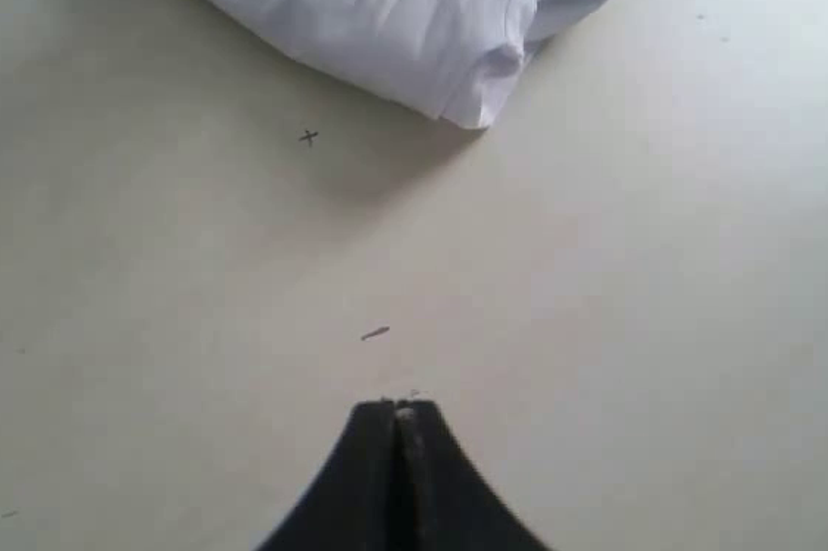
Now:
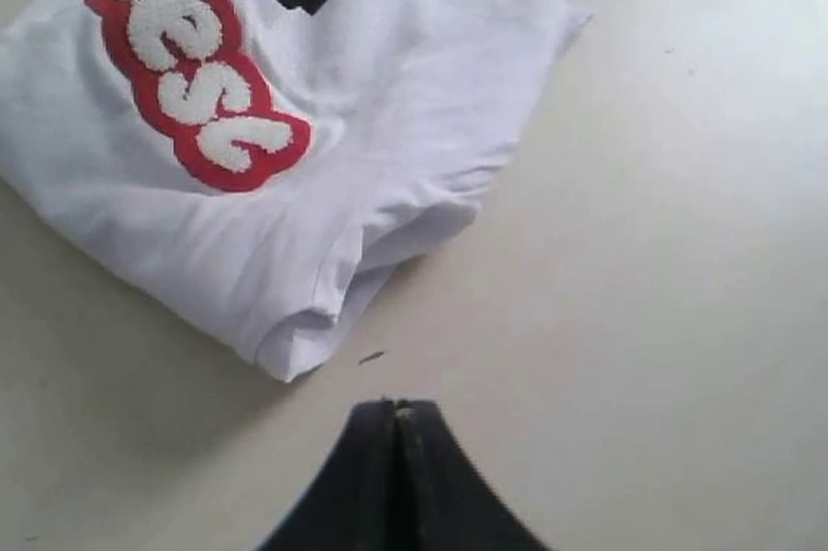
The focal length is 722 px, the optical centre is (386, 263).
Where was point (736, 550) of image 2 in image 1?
[750, 548]
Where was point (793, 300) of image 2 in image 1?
[821, 288]
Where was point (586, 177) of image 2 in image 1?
[609, 150]
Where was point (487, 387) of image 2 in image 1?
[498, 370]
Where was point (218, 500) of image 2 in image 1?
[212, 482]
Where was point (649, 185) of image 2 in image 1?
[675, 162]
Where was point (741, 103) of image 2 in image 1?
[776, 77]
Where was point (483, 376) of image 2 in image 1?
[494, 359]
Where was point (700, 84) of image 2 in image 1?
[733, 55]
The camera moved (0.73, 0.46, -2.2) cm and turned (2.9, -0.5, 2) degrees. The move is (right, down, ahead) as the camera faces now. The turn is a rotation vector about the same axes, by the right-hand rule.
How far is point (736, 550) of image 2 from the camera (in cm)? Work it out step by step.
Same point in image 1: (750, 548)
Lens distortion: small
With the camera's turn undone = (750, 548) rotated by (-2.9, 0.5, -2) degrees = (776, 579)
Shift in x = 776 - 736 = 40 px
Pixels from centre = 776 - 386 = 390 px
Depth = (focal length × move right - pixels from centre × move ahead) / shift = (722 × 0.73 - 390 × (-2.2)) / 40 = (527.06 - (-858)) / 40 = 1385.06 / 40 = 34.6 cm
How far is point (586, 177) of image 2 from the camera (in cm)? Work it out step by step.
Same point in image 1: (609, 150)
Lens distortion: small
With the camera's turn undone = (609, 150) rotated by (-2.9, 0.5, -2) degrees = (611, 179)
Shift in x = 611 - 586 = 25 px
Pixels from centre = 611 - 386 = 225 px
Depth = (focal length × move right - pixels from centre × move ahead) / shift = (722 × 0.73 - 225 × (-2.2)) / 25 = (527.06 - (-495)) / 25 = 1022.06 / 25 = 40.9 cm
